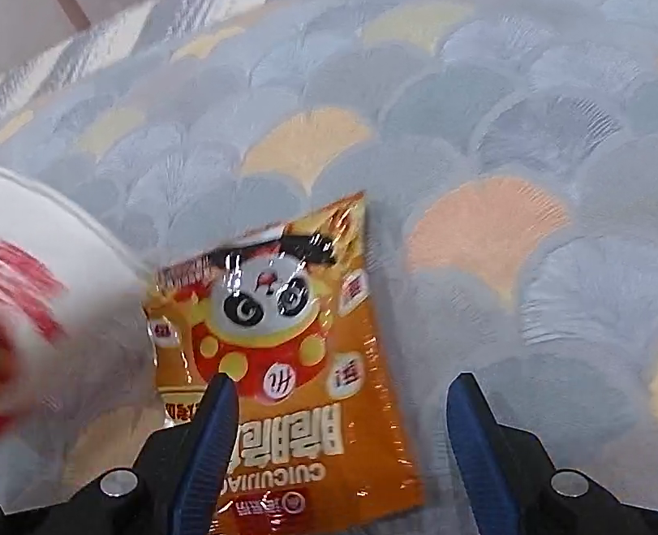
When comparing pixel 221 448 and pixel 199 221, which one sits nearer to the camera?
pixel 221 448

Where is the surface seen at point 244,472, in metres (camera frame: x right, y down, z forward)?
(-0.024, 0.057, 0.130)

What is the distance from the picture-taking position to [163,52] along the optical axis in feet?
1.07

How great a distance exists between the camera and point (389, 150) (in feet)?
0.64

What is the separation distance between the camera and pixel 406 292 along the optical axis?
156 millimetres

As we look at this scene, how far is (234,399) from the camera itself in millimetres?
115

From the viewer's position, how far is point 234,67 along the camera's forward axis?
0.893 ft

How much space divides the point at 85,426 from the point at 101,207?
0.388 ft

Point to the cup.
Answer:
(23, 308)

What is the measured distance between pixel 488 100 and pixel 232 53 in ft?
0.55

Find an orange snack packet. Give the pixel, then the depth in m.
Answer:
[283, 381], 0.142 m

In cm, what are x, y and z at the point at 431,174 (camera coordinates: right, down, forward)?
(3.8, -3.5, 18.1)

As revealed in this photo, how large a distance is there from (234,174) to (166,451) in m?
0.15

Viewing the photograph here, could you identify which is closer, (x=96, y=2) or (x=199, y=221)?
(x=199, y=221)

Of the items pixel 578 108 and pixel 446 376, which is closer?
pixel 446 376

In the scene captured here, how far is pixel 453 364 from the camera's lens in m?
0.14

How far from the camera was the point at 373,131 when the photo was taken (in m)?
0.20

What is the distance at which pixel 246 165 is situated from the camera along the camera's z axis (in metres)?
0.22

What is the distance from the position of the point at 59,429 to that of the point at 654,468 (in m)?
0.20
